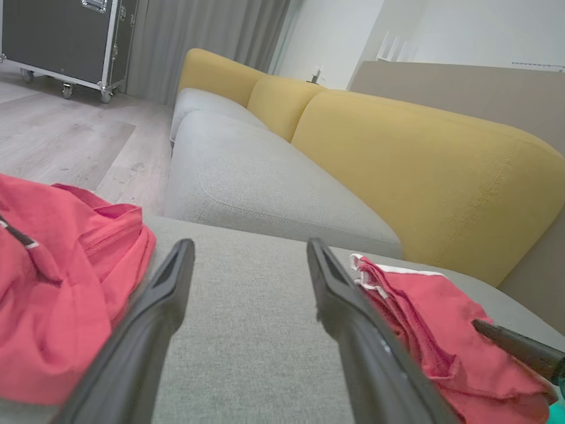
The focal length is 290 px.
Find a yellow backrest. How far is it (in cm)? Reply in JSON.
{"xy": [456, 175], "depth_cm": 68.7}
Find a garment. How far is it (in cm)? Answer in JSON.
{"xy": [11, 257], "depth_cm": 16.4}
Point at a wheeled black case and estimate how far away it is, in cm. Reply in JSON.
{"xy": [63, 37], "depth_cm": 191.8}
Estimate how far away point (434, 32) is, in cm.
153.4
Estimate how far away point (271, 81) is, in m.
2.120
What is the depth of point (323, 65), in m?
2.080
